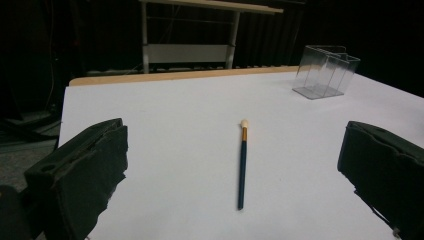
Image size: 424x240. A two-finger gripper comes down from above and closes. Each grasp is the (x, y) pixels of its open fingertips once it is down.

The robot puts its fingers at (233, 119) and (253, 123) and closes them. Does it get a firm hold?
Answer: No

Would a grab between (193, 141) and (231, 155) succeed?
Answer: No

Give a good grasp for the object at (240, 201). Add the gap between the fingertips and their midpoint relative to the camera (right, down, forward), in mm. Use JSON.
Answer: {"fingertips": [[225, 138], [263, 150]], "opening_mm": 54, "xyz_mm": [44, 34, 300]}

